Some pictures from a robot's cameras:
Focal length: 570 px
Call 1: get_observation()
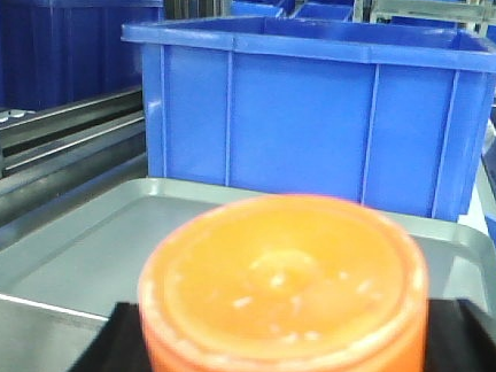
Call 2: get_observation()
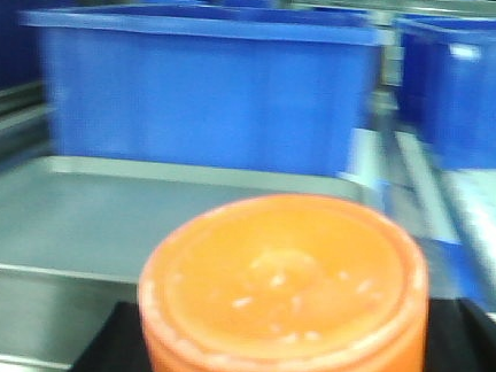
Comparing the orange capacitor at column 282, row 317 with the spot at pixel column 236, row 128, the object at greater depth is the spot at pixel column 236, row 128.
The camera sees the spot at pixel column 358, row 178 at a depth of 57 centimetres.
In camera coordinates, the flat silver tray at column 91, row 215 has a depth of 51 centimetres.
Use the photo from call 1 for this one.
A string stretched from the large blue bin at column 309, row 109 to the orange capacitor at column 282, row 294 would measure 45 centimetres.
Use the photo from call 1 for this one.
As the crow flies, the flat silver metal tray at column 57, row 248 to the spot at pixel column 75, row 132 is 39 centimetres.
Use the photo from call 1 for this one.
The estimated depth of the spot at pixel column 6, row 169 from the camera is 53 centimetres.
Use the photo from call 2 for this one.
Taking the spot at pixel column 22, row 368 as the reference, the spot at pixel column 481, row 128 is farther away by 29 centimetres.
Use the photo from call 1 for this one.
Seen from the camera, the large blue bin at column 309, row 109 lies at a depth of 53 centimetres.
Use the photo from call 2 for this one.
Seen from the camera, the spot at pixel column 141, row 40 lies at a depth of 56 centimetres.
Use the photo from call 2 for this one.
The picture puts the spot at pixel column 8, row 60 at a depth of 98 centimetres.
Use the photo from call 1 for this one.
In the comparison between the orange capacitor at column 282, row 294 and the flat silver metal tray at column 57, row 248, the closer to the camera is the orange capacitor.
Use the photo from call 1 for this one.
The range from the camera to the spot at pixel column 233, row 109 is 55 centimetres.
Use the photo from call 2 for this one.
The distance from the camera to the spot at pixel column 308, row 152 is 57 centimetres.
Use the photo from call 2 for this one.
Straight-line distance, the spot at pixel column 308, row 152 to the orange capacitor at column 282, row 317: 50 centimetres.
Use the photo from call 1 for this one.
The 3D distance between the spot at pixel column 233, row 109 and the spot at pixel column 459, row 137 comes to 21 centimetres.
